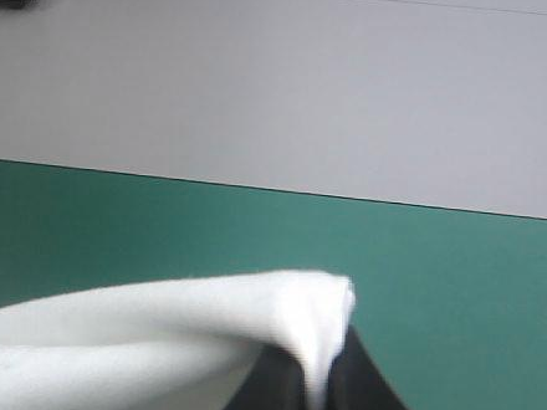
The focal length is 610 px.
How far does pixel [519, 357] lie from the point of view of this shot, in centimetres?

55.5

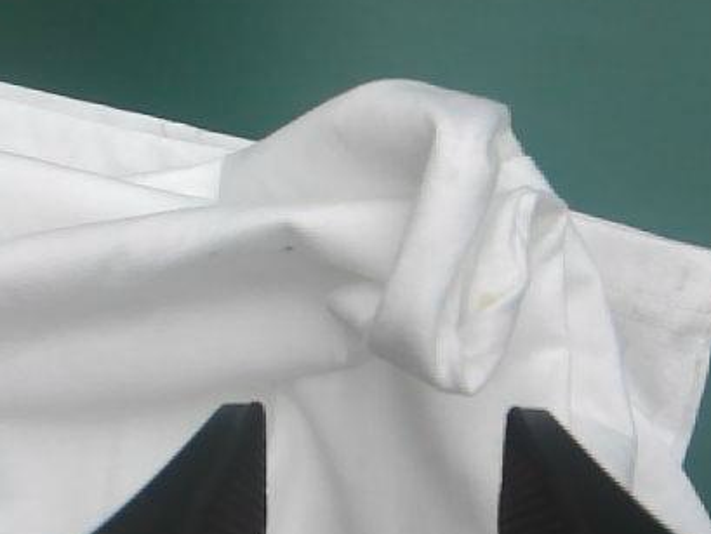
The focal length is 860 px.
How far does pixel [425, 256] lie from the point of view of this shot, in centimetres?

15.4

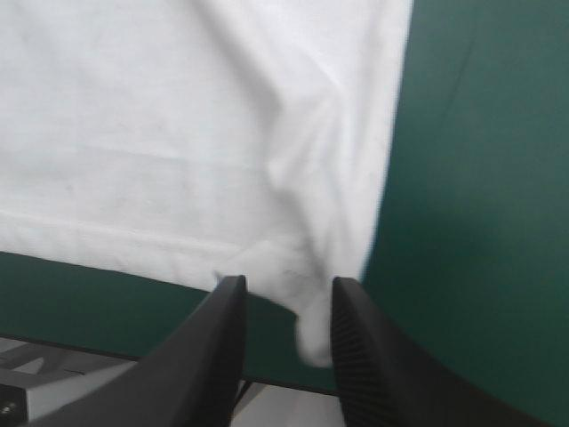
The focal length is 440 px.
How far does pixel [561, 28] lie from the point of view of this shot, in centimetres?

15.0

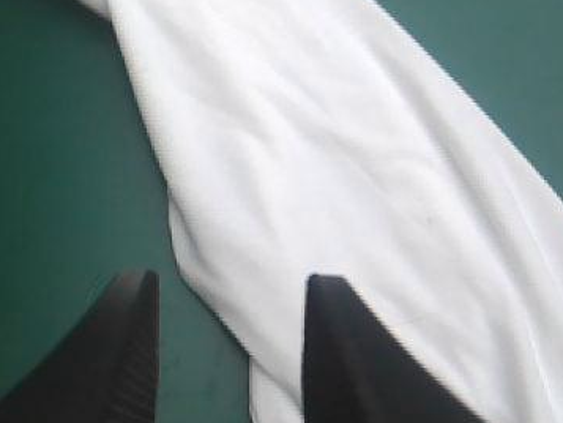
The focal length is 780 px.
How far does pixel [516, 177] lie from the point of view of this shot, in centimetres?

43.6

